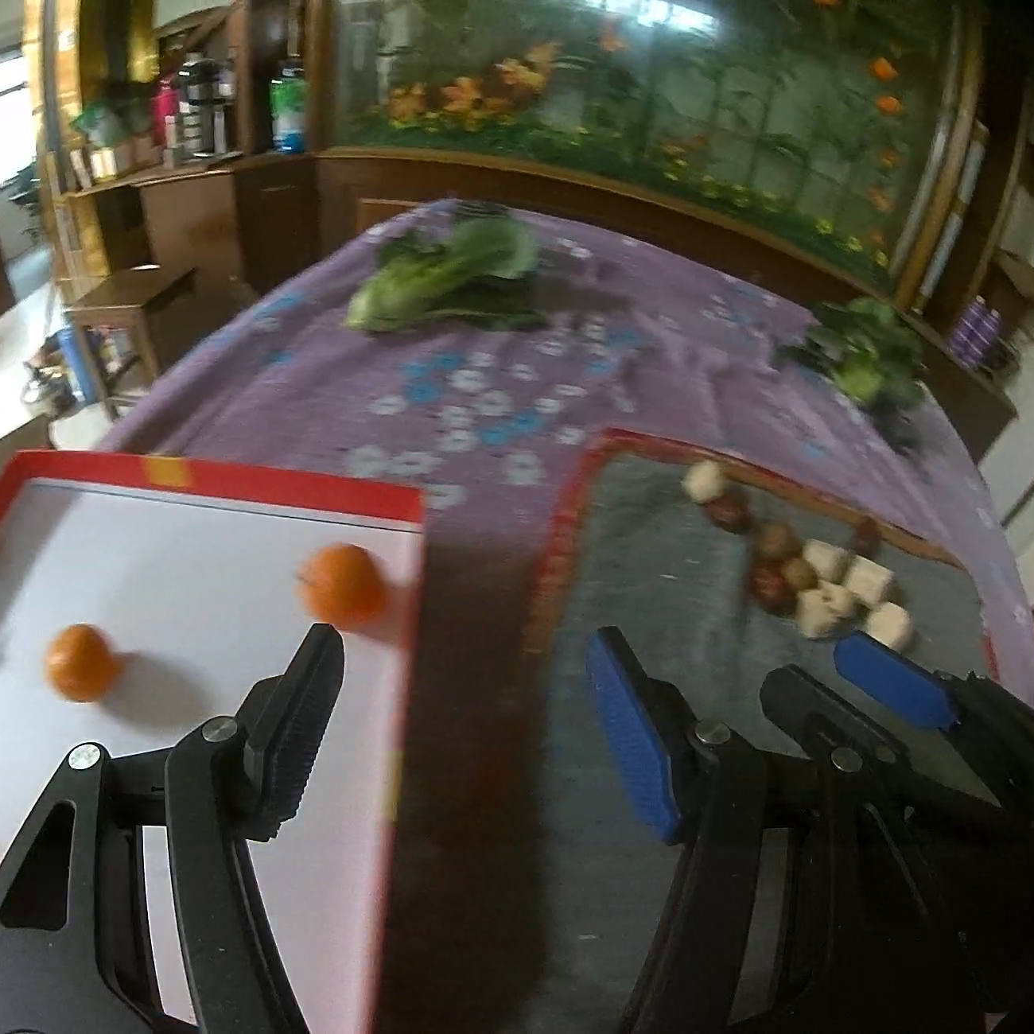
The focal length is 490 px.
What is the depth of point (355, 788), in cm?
15.6
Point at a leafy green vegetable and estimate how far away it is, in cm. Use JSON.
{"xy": [422, 281], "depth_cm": 36.1}
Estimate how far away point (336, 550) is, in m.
0.193
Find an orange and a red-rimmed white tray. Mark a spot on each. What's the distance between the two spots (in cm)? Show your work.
Orange: pixel (343, 587), depth ≈ 18.5 cm
Red-rimmed white tray: pixel (175, 554), depth ≈ 20.9 cm
Gap in the image plane ≈ 9.4 cm
Depth gap = 20.9 - 18.5 = 2.4 cm
Distance = √(gap in the image plane² + depth gap²) = √(9.4² + 2.4²) = 9.7 cm
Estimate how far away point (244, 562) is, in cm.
21.2
